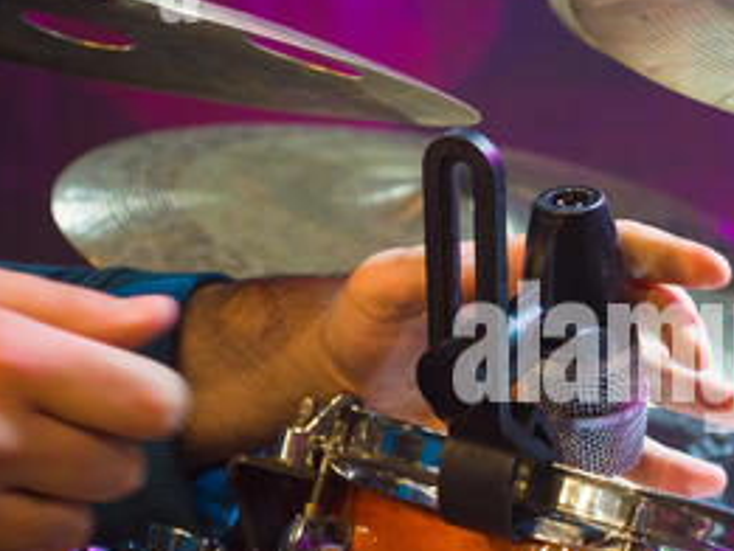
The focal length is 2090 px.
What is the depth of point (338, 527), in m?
0.962
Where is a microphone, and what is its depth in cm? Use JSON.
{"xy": [591, 347], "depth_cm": 83.5}
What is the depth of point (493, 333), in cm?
77.1
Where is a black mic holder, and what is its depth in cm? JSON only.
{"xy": [496, 414], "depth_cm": 77.7}
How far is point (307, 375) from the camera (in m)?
1.080
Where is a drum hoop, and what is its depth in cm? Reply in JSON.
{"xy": [653, 524], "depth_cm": 91.5}
